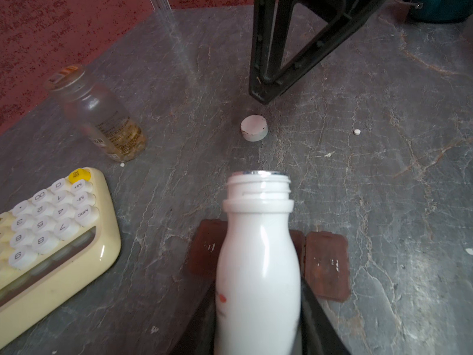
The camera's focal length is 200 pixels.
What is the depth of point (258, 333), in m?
0.065
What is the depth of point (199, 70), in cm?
34.6
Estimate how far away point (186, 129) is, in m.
0.268
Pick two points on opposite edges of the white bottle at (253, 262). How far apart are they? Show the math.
Actual size ~ 3.0 cm
Edges: (218, 262), (298, 263)
Size in the image = sqrt((298 - 218)**2 + (263 - 262)**2) = 80 px
